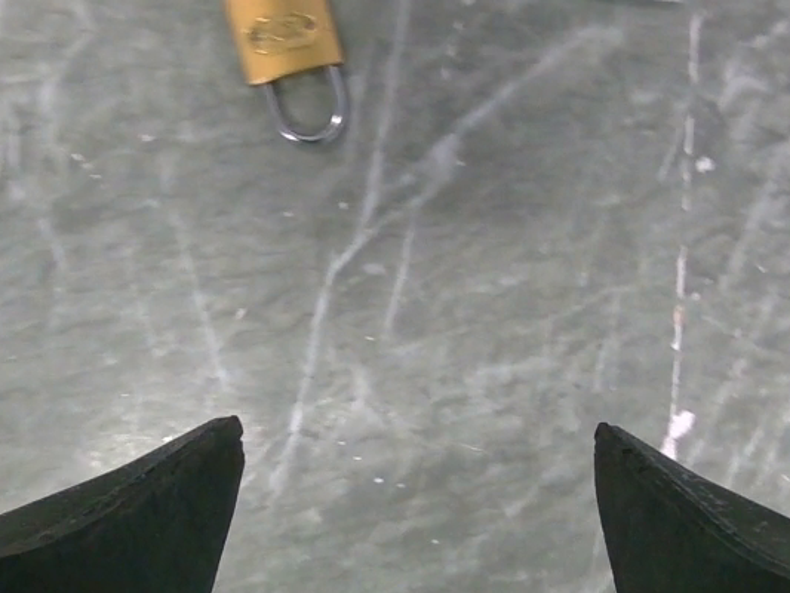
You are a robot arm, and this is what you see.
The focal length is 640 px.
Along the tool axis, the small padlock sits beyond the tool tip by 161 mm.
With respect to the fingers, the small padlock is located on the left.
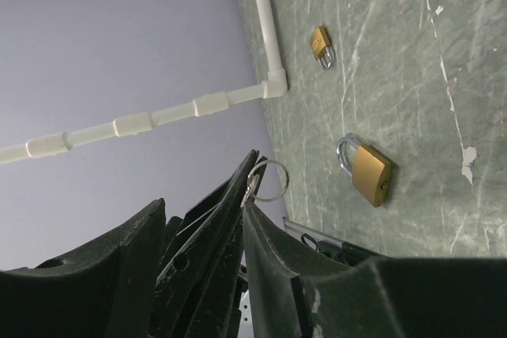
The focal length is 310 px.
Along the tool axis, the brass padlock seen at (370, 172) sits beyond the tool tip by 157 mm.
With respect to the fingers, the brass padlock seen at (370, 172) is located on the right.
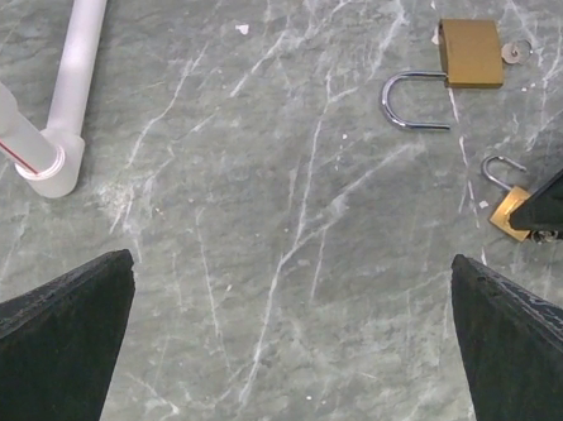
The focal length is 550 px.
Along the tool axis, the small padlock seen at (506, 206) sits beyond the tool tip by 196 mm.
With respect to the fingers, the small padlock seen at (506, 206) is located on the right.
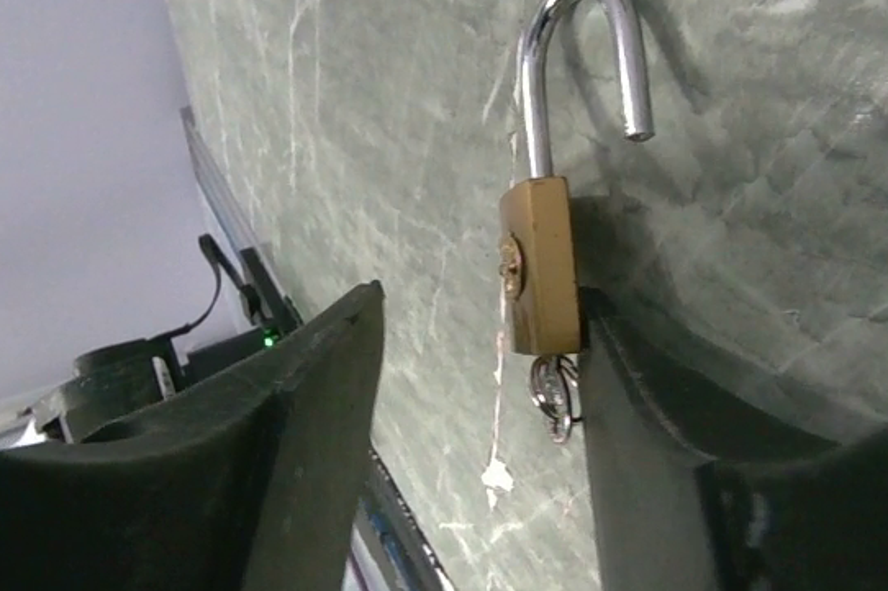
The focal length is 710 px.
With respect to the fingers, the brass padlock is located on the right.
